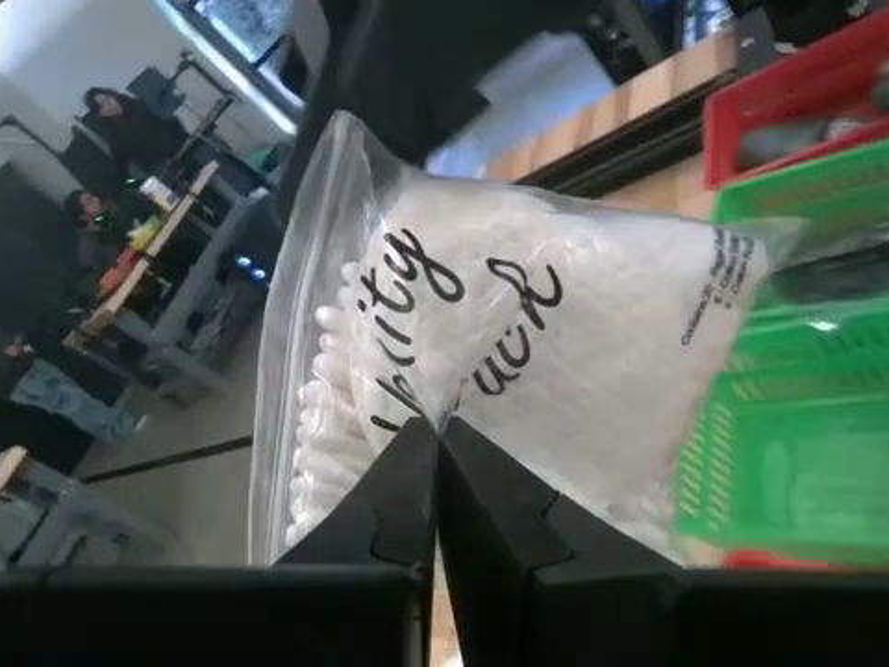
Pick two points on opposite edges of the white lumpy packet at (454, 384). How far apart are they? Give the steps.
Actual size ≈ 7.7 cm
Edge pixels: (289, 335), (674, 450)
Size in pixels = √((674 - 289)² + (450 - 335)²) = 402 px
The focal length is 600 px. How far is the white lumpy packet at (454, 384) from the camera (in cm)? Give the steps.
Distance = focal length · actual size / size in pixels = 600 · 7.7 / 402 = 11.5 cm
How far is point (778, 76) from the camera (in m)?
0.423
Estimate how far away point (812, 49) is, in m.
0.409
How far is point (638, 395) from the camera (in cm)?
10.7
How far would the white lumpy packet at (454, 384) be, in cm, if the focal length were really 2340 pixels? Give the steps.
Distance = focal length · actual size / size in pixels = 2340 · 7.7 / 402 = 44.8 cm
